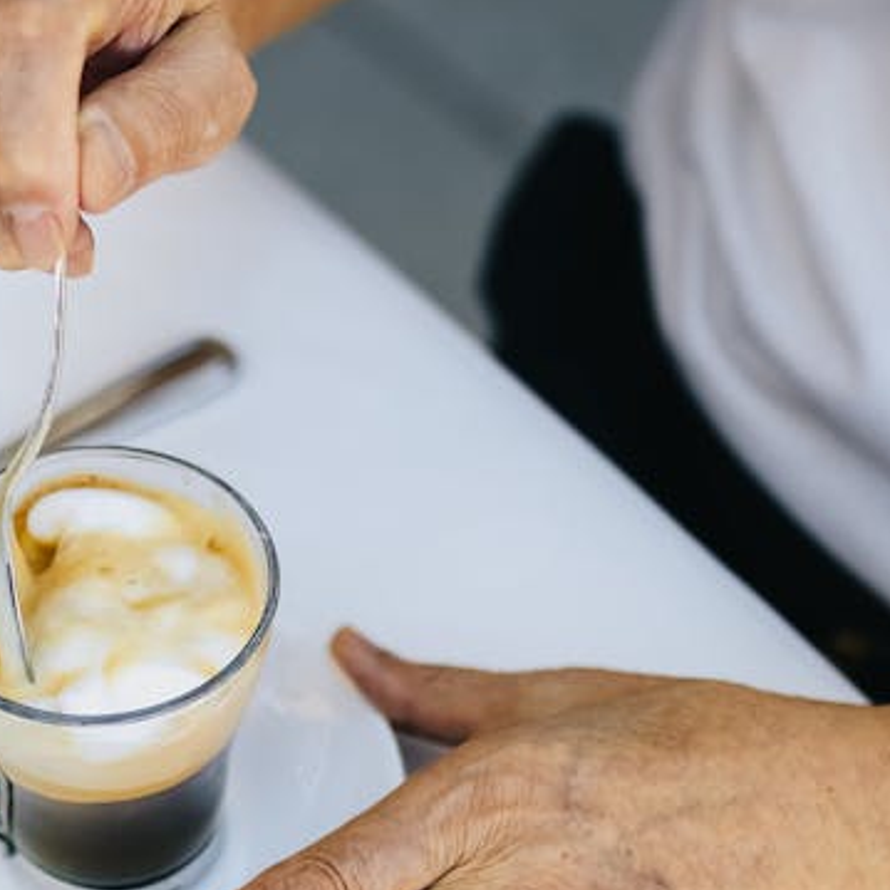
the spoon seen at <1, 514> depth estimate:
78 cm
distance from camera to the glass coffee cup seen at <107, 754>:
77 cm
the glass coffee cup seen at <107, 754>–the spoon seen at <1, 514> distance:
7 cm
